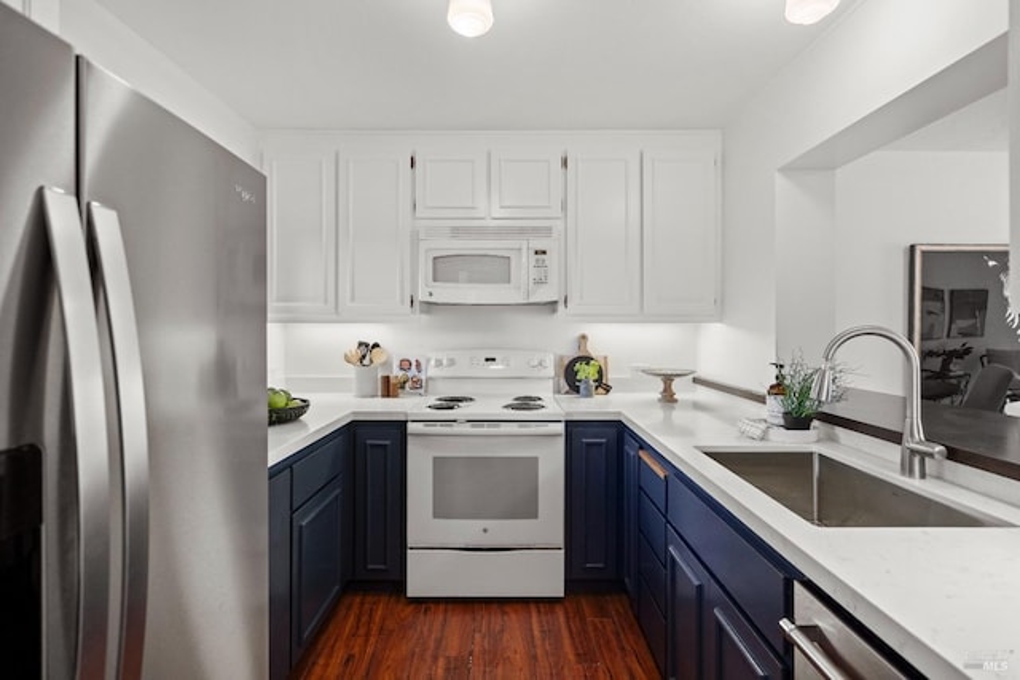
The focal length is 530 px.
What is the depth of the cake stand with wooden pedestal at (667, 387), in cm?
285.0
